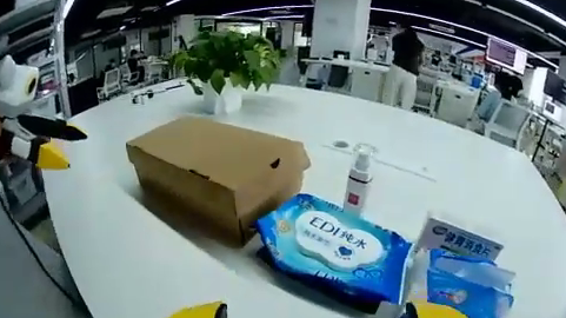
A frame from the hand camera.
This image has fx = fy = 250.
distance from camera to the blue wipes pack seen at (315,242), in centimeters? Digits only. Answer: 28
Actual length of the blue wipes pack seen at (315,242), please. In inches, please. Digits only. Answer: 7
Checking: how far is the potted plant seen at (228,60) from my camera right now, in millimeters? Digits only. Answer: 639
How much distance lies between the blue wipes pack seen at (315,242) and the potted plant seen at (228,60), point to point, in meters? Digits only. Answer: 0.64
